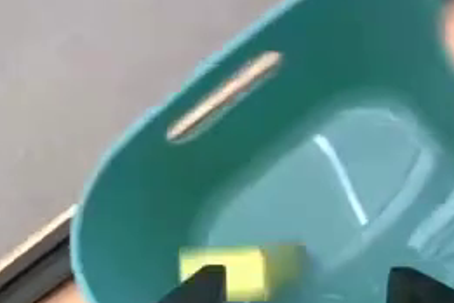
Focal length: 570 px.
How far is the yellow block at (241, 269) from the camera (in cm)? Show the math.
Real size ≈ 1.9 cm
Edge pixels: (241, 248), (243, 300)
Apparent size = √((243 − 241)² + (300 − 248)²) = 52 px
Depth = focal length × real size / apparent size = 570 × 1.9 / 52 = 20.8 cm
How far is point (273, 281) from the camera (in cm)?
21.3
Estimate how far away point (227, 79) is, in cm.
18.9
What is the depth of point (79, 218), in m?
0.184
